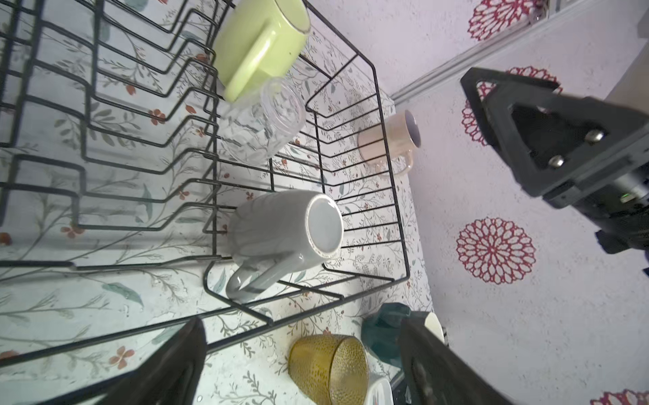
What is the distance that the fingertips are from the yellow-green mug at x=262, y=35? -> Approximately 235 mm.
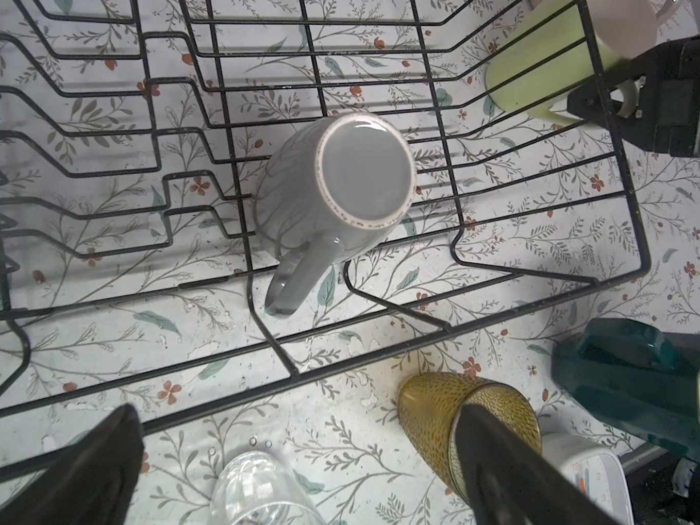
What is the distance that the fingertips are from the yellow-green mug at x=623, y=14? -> Approximately 381 mm.
